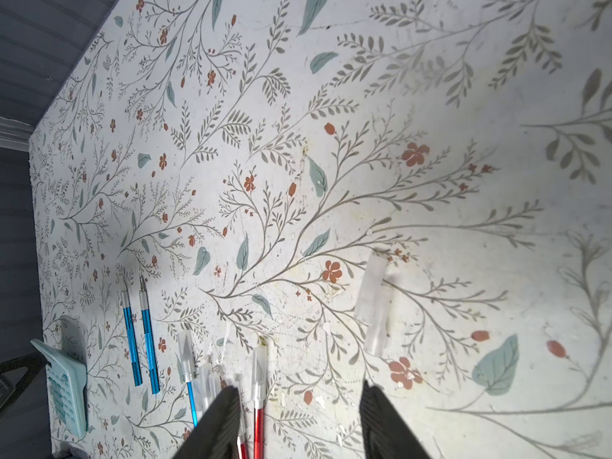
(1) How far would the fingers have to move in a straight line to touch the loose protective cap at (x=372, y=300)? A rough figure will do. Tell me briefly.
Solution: That's about 10 centimeters.
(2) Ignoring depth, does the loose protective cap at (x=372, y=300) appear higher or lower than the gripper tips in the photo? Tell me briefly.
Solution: In the photo, the loose protective cap at (x=372, y=300) appears higher than the gripper tips.
